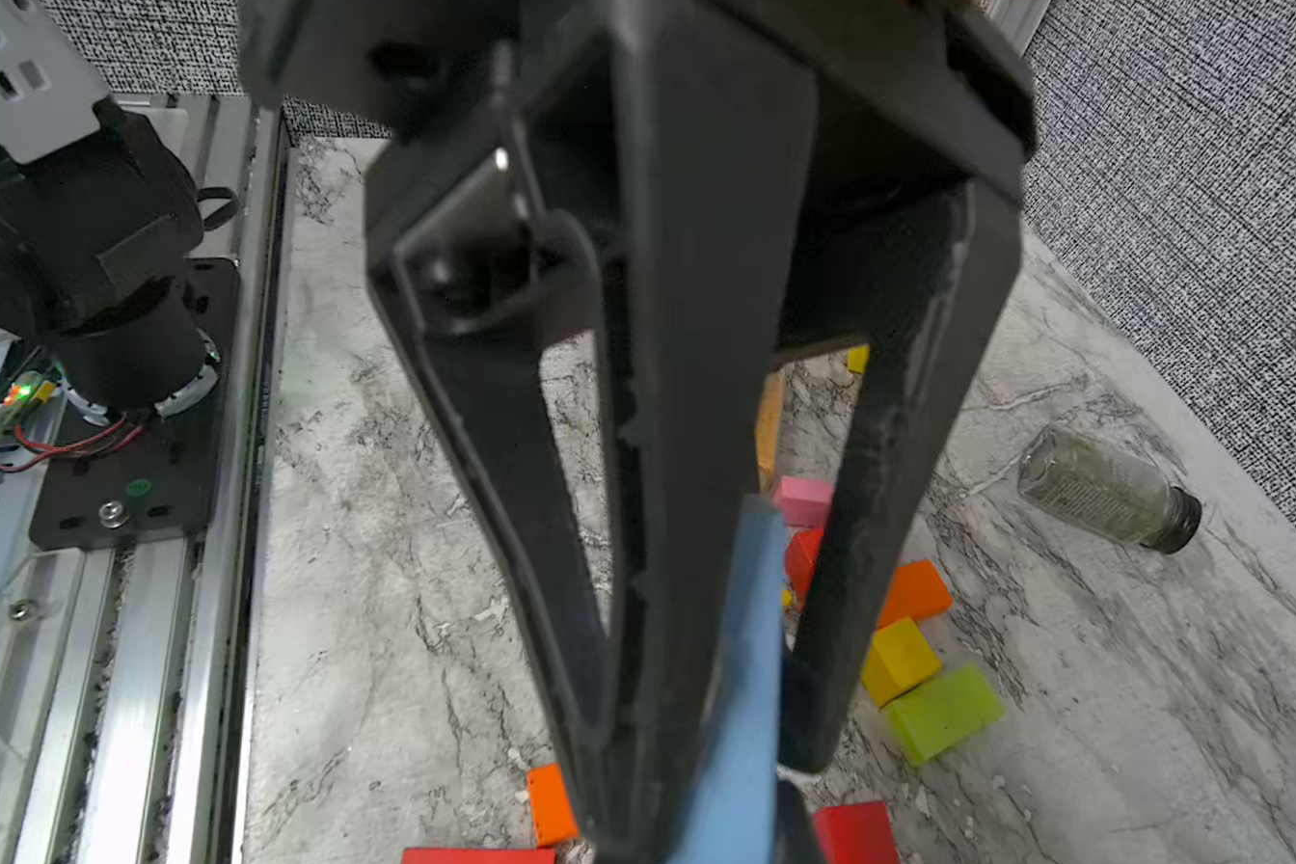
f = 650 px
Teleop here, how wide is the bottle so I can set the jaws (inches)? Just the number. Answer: 2.3
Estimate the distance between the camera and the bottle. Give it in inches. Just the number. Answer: 17.4
